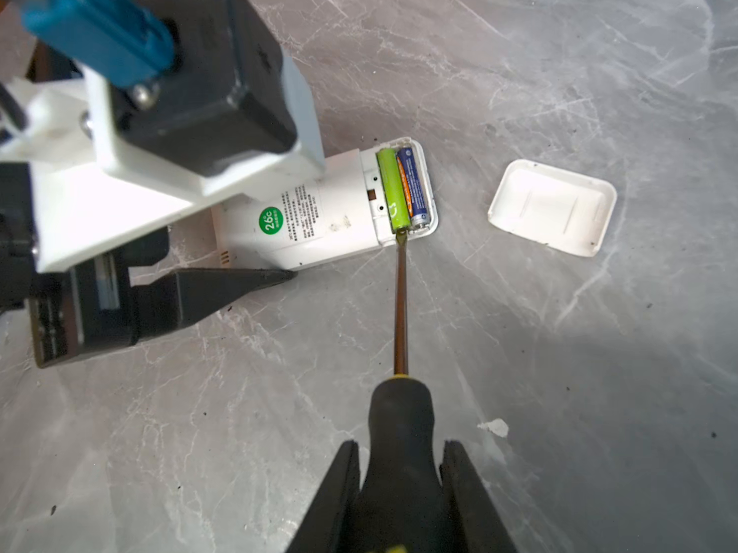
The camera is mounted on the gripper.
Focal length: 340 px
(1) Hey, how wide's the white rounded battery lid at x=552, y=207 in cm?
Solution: Approx. 3.8 centimeters.
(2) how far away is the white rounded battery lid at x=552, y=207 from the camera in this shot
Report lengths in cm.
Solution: Approx. 17.6 centimeters.
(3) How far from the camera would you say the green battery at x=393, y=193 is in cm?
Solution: Approx. 18.5 centimeters.
